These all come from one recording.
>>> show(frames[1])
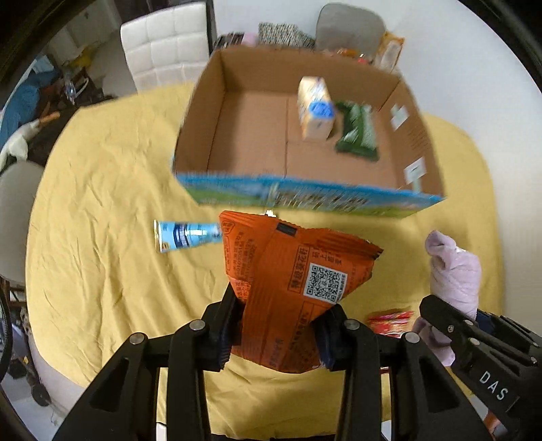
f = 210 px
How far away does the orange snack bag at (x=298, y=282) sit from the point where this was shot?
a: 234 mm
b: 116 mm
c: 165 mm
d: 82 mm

d

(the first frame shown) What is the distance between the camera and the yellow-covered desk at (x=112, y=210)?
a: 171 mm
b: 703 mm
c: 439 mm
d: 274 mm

d

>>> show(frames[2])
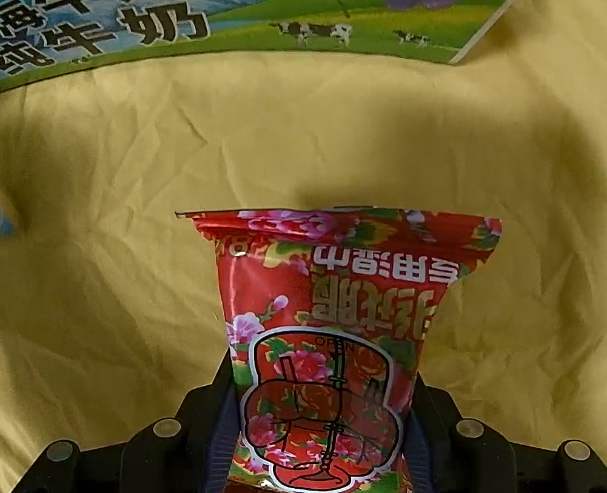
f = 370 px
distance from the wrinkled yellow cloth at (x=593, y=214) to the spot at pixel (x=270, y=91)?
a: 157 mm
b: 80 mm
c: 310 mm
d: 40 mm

a

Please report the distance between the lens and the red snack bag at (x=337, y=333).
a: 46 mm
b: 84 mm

b

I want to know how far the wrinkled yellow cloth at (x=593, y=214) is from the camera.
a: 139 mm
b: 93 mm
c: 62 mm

a

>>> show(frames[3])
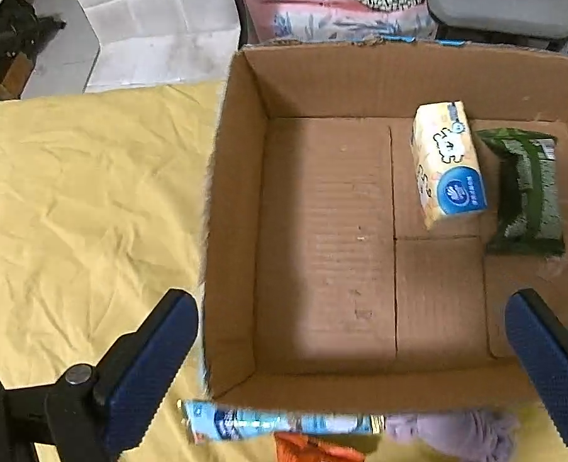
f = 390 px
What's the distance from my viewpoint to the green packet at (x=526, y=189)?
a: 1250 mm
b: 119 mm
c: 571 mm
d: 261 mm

d

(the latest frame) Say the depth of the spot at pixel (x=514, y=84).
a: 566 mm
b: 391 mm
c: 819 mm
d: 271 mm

d

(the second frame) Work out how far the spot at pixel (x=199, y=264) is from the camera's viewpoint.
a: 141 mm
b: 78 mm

a

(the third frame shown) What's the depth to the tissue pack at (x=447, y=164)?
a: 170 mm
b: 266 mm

b

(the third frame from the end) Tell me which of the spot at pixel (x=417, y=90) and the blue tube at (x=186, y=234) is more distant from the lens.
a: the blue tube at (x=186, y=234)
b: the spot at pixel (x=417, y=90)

b

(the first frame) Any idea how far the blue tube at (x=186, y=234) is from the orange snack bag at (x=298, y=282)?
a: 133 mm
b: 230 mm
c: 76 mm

b

